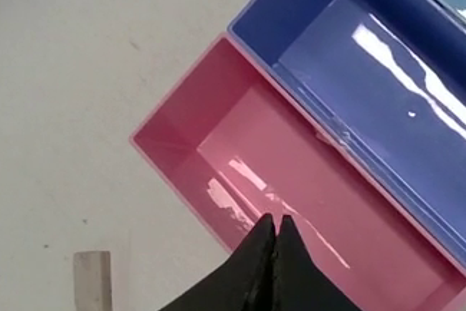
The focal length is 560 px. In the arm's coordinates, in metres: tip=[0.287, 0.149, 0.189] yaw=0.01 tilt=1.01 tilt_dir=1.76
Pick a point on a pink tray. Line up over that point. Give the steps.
Pink tray: pixel (336, 205)
Where the gripper would land: (373, 225)
Error right in the picture ≈ -0.021 m
Error up in the picture ≈ 0.010 m
Picture right, in the arm's axes = (cos(yaw), sin(yaw)) = (cos(0.01), sin(0.01)) = (1.000, 0.010)
Picture up, in the arm's axes = (-sin(yaw), cos(yaw)) = (-0.010, 1.000)
Move = error right × picture right + error up × picture up = -0.021 × (1.000, 0.010) + 0.010 × (-0.010, 1.000) = (-0.021, 0.010) m
Target = tip + move = (0.287, 0.149) + (-0.021, 0.010) = (0.266, 0.159) m
Length of the move = √((-0.021)² + 0.010²) = 0.023 m
Lined up before the move (within 0.02 m)? 0.023 ≥ 0.02, so no
